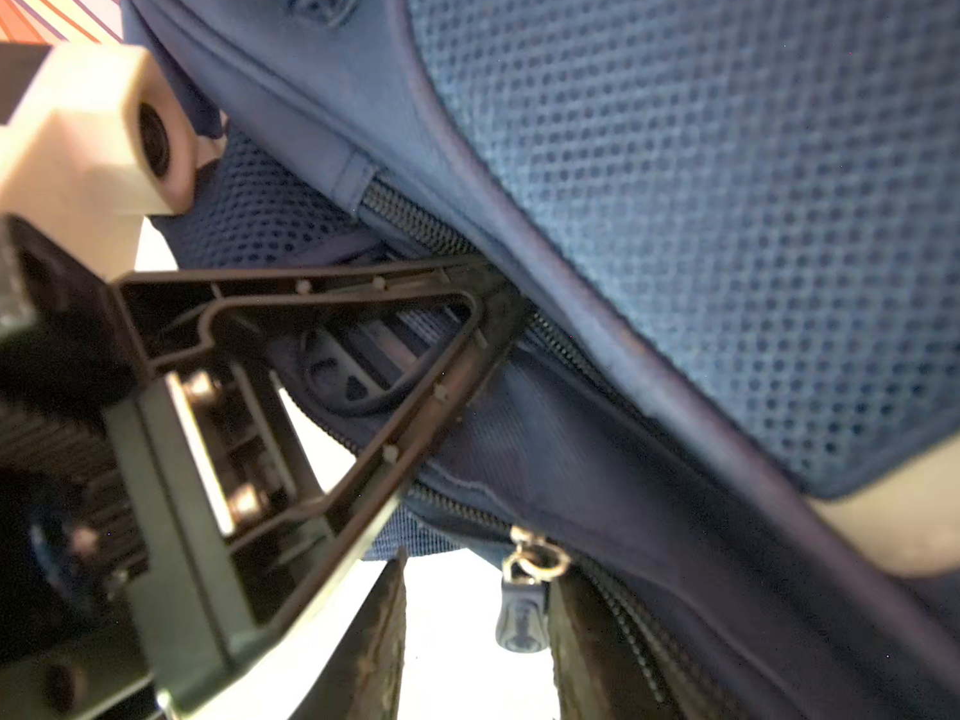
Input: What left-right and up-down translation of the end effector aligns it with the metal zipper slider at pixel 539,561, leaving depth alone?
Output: Right: 1.1 centimetres and up: 0.4 centimetres.
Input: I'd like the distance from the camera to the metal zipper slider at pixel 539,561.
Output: About 9.5 centimetres.
